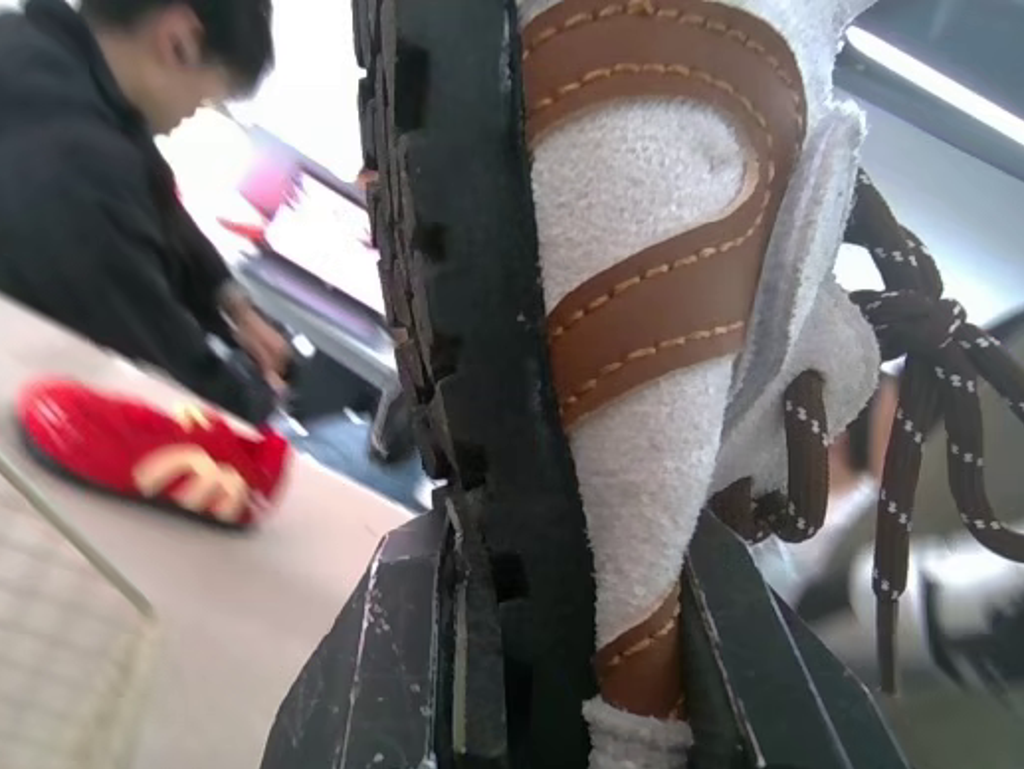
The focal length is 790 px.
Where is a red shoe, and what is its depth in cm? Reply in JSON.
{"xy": [185, 460], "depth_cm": 47.5}
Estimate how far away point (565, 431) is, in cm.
6.6
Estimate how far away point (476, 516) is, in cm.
6.6
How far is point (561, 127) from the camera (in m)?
0.065
